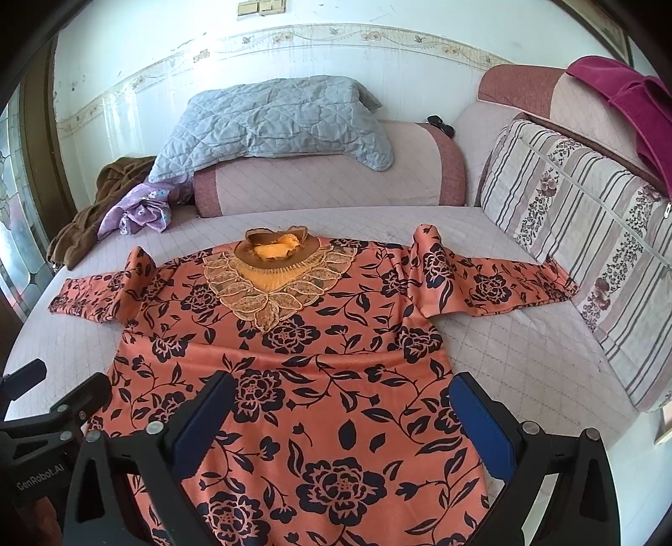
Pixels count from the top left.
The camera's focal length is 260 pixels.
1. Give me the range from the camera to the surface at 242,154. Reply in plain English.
The surface at 242,154 has a depth from the camera of 21.1 in.
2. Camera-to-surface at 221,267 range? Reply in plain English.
Measured from the camera, the surface at 221,267 is 16.6 in away.
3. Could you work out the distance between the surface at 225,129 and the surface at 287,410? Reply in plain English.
The straight-line distance between the surface at 225,129 and the surface at 287,410 is 23.7 in.
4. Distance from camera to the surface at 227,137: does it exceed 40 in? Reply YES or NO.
NO
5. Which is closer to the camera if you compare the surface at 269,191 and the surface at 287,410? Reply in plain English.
Weighing the surface at 269,191 against the surface at 287,410 for camera distance, the nearer is the surface at 287,410.
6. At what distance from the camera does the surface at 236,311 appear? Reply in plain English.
The depth of the surface at 236,311 is 13.8 in.
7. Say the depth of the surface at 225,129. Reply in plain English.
As far as I can tell, the surface at 225,129 is 18.9 in from the camera.
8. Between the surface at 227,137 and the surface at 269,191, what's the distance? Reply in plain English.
The Euclidean distance from the surface at 227,137 to the surface at 269,191 measures 7.1 in.
